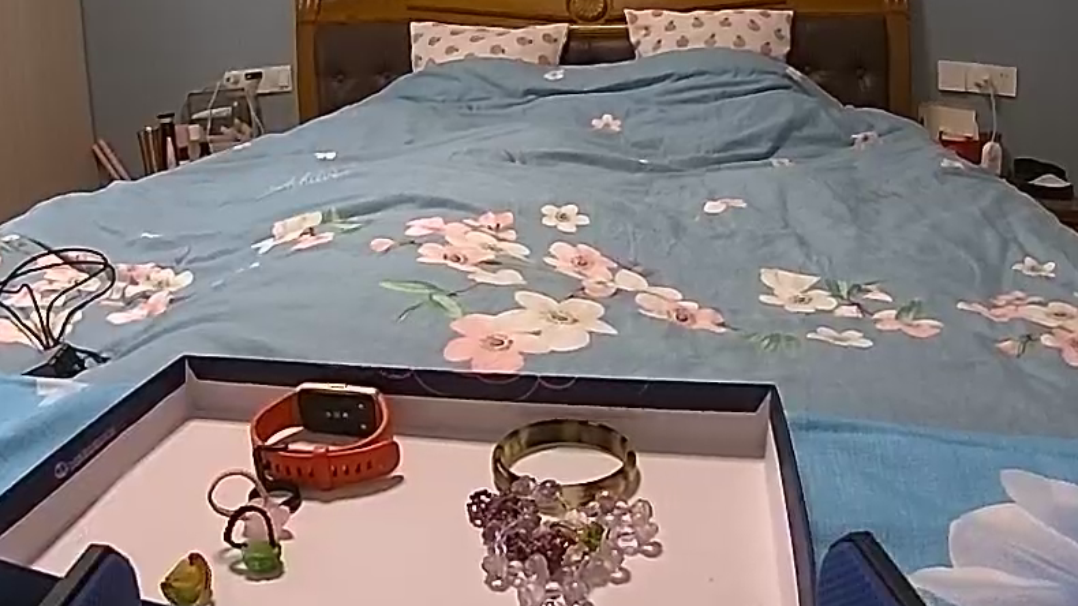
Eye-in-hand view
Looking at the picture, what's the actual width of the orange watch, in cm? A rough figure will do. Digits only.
7
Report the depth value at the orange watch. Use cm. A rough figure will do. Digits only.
39
